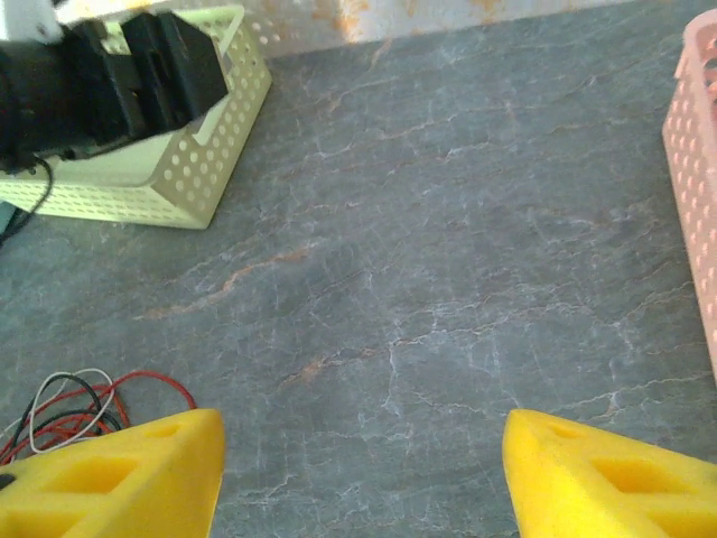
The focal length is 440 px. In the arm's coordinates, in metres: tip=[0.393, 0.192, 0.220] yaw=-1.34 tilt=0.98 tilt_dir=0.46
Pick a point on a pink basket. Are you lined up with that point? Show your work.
Pink basket: at (690, 123)
Spot straight below the gripper: (471, 471)
Offset right in the image ≈ 0.151 m
Offset up in the image ≈ 0.176 m
Image right, in the arm's axes = (cos(yaw), sin(yaw)) = (cos(-1.34), sin(-1.34)) = (0.229, -0.973)
Image up, in the arm's axes = (-sin(yaw), cos(yaw)) = (0.973, 0.229)
Move = offset right · image right + offset up · image up = 0.151 · (0.229, -0.973) + 0.176 · (0.973, 0.229) = (0.206, -0.107) m
New position = tip + move = (0.393, 0.192) + (0.206, -0.107) = (0.599, 0.085) m
Length of the move = √(0.206² + (-0.107)²) = 0.232 m
Lined up (within 0.02 m)? 0.232 ≥ 0.02, so no
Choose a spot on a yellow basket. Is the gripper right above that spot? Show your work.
Yellow basket: at (165, 179)
Spot straight below the gripper: (471, 471)
Offset right in the image ≈ -0.210 m
Offset up in the image ≈ 0.213 m
Image right, in the arm's axes = (cos(yaw), sin(yaw)) = (cos(-1.34), sin(-1.34)) = (0.229, -0.973)
Image up, in the arm's axes = (-sin(yaw), cos(yaw)) = (0.973, 0.229)
Move = offset right · image right + offset up · image up = -0.210 · (0.229, -0.973) + 0.213 · (0.973, 0.229) = (0.159, 0.253) m
New position = tip + move = (0.393, 0.192) + (0.159, 0.253) = (0.552, 0.445) m
Length of the move = √(0.159² + 0.253²) = 0.299 m
Lined up (within 0.02 m)? 0.299 ≥ 0.02, so no
